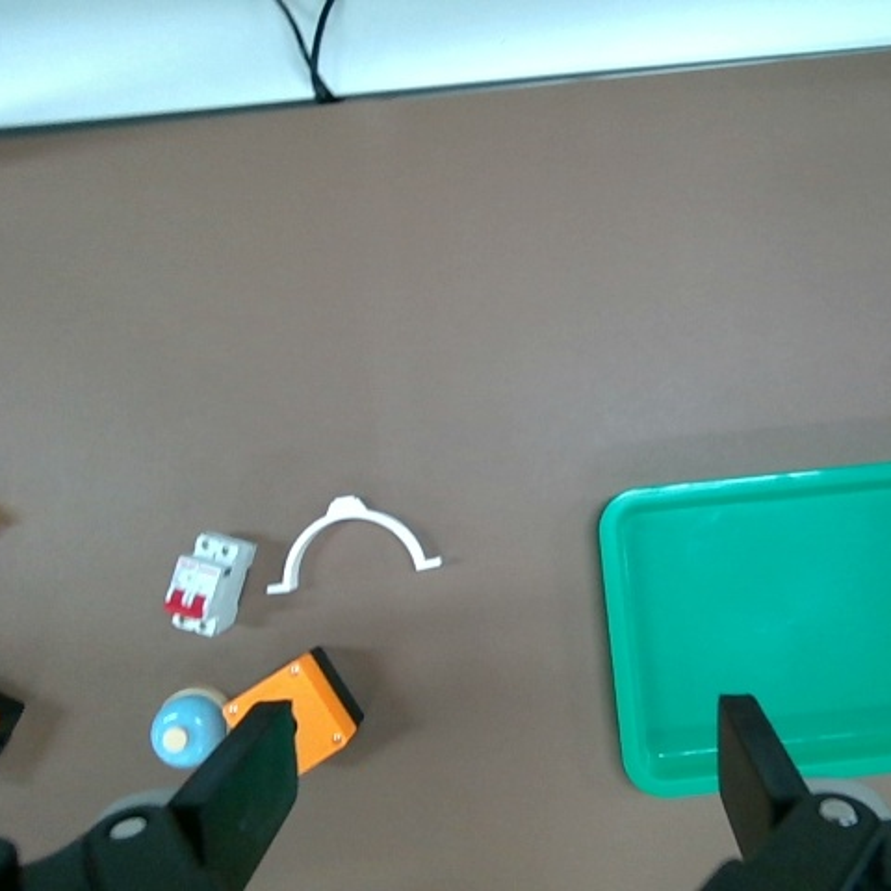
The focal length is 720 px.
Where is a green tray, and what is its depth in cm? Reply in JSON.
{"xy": [823, 593], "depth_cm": 64.5}
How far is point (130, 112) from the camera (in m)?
0.658
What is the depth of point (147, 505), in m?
0.639
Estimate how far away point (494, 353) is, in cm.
65.2
